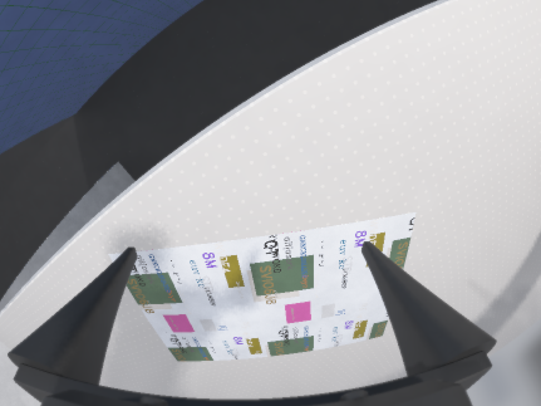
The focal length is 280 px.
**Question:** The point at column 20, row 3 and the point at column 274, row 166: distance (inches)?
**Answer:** 16.9 in

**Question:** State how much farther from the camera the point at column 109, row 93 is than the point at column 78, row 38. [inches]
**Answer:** 20.4 in

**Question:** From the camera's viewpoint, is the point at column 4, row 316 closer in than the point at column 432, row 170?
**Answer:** No

